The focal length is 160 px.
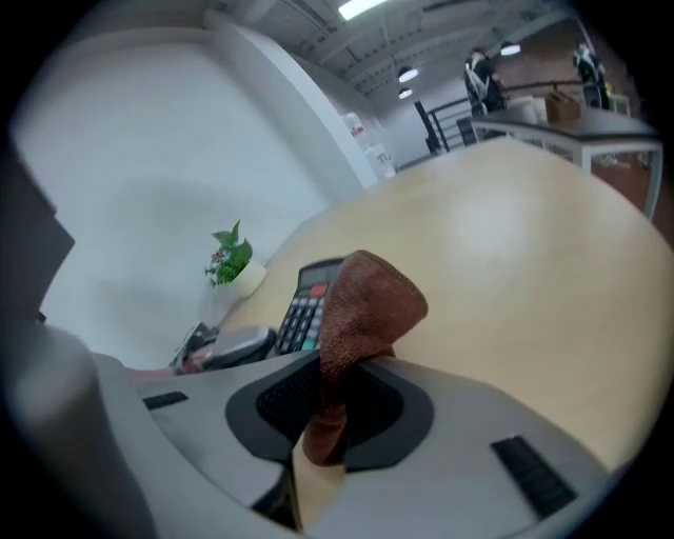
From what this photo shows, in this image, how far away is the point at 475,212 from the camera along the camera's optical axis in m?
0.195

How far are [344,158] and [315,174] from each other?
0.258 meters

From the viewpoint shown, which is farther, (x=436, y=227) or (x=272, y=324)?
(x=272, y=324)

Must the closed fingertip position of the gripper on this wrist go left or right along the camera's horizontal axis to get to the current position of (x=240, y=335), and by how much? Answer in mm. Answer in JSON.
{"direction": "left", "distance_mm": 102}

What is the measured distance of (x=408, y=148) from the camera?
400.5 cm

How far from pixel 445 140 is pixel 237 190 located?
11.591 ft

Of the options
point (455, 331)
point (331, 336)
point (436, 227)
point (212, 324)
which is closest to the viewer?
point (331, 336)

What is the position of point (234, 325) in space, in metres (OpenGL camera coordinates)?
(-0.297, -0.167, -0.405)

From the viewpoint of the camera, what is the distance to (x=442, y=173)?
13.57 inches

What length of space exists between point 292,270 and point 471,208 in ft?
1.422

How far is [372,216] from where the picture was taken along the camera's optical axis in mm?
394

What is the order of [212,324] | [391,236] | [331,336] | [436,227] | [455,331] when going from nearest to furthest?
[331,336], [455,331], [436,227], [391,236], [212,324]

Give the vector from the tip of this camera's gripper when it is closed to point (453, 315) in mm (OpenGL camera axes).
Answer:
(122, 8, -25)

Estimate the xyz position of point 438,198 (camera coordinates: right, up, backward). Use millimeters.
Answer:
(211, 145, -278)

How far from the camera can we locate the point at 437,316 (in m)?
0.141

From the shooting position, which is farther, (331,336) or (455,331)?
(455,331)

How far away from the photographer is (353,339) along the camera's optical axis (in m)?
0.091

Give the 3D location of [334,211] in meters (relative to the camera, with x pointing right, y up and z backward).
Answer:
(-0.006, 0.243, -0.644)

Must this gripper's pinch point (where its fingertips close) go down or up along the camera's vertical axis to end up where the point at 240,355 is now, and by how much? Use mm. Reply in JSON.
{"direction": "down", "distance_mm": 42}

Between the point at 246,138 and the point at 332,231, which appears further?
the point at 246,138

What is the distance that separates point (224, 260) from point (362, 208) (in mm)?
457

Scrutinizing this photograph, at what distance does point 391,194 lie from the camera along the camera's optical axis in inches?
16.90

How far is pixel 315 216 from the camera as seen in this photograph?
0.790m

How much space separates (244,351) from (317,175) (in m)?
1.305

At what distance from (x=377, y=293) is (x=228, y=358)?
0.580ft

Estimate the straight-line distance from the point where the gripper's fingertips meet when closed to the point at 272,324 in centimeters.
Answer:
23.7

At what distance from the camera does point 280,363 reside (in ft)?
0.266
